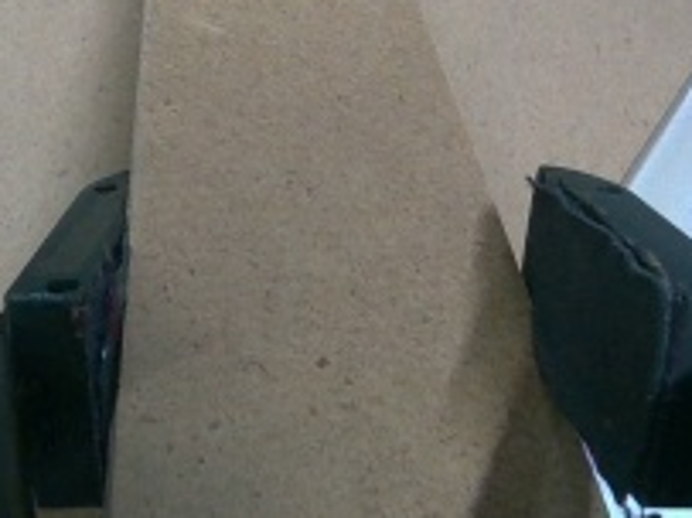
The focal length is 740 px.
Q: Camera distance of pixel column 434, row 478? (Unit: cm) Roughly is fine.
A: 8 cm, roughly.
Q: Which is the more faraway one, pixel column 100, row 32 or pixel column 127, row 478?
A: Pixel column 100, row 32 sits farther back.
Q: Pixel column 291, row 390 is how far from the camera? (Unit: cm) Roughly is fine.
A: Approximately 8 cm.
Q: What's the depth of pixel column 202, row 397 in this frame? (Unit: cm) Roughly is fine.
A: I'd estimate 8 cm.
